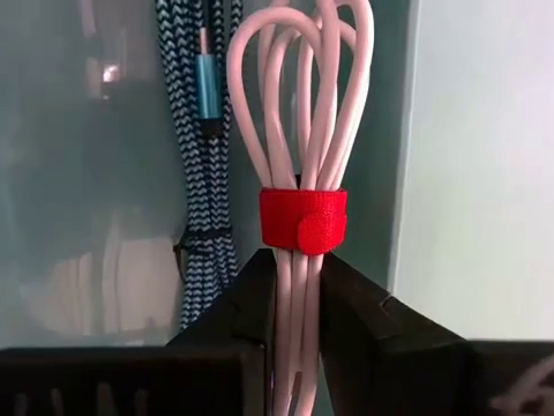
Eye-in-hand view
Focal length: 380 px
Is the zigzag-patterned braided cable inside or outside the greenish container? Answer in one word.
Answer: Inside
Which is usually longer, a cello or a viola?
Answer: A cello is usually longer than a viola.
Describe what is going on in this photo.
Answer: A black gripper is around a folded bundle of pale pink cable held together by a red strap. Behind it, a dark and light braided cable with a blue connector lies in a shiny greenish container. A plain white surface is visible on the right.
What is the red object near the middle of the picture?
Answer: It is a fabric strap wrapped around a bundle of cable.
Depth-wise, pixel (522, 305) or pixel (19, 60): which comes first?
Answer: pixel (19, 60)
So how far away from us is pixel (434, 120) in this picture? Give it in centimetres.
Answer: approximately 15.8 centimeters
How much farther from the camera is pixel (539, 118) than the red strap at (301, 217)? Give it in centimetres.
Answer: approximately 9.2 centimeters
